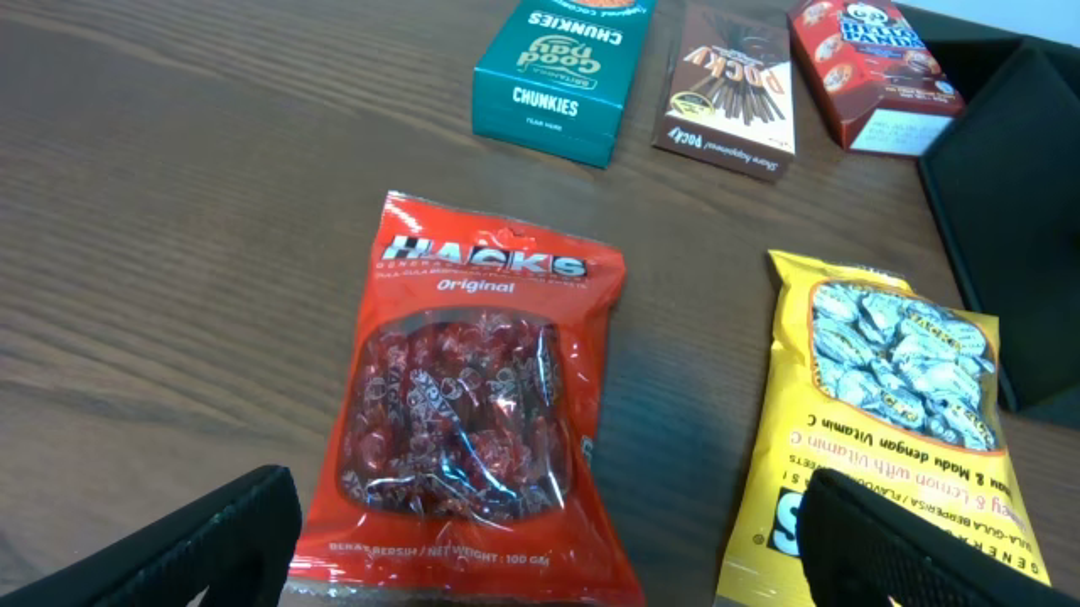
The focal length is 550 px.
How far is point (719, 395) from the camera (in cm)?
23.2
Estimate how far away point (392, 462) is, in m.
0.17
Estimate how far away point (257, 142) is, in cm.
28.2
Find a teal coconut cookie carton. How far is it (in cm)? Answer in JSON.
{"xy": [552, 75], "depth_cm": 27.9}
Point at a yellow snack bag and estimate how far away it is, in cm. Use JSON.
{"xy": [880, 412], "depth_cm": 20.7}
